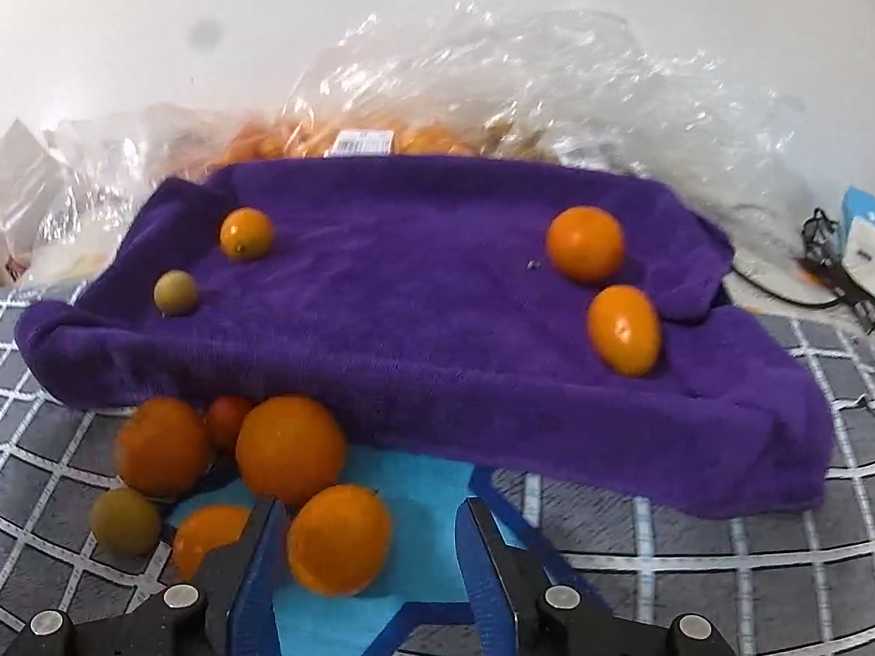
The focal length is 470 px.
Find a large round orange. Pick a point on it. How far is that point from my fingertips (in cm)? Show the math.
Where the fingertips would meet: at (373, 518), depth ≈ 12.9 cm
Large round orange: at (291, 448), depth ≈ 14.9 cm
Forward = object depth - fingertip depth = 14.9 - 12.9 = 2.0 cm
Right of the fingertips ≈ -2.7 cm
Down from the fingertips ≈ -1.7 cm
Total distance = sqrt(forward^2 + right^2 + down^2) = sqrt(2.0^2 + (-2.7)^2 + (-1.7)^2) = 3.8 cm
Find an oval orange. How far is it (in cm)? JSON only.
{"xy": [624, 328], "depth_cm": 16.6}
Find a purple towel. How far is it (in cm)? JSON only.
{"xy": [436, 322], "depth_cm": 21.3}
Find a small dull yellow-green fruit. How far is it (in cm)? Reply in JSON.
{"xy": [174, 291], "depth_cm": 23.3}
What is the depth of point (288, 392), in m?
0.166
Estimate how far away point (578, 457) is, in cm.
14.7
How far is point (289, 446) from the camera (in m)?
0.150
